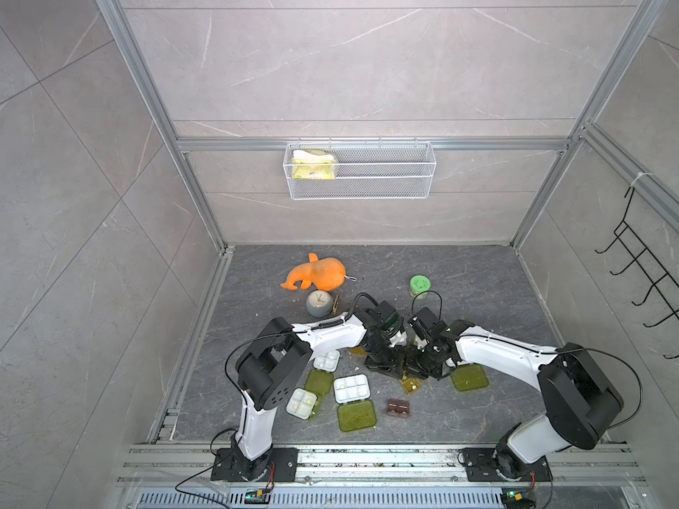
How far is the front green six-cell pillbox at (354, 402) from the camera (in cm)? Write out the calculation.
Real size ≈ 9.0 cm
Endpoints: (338, 406), (370, 399)
Apparent size = sqrt((370 - 338)^2 + (406 - 399)^2) = 33 px
Focal length ≈ 310 px
Depth = focal length * real size / apparent size = 310 * 9.0 / 33 = 84.5 cm
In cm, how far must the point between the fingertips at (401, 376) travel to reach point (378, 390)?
7.8
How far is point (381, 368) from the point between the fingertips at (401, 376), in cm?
8.8
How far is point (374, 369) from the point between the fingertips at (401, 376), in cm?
9.4
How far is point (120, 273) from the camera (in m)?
0.74
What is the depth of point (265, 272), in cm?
114.7
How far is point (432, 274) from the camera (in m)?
1.14
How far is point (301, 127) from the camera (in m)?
0.91
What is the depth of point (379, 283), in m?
1.11
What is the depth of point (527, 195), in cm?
110.4
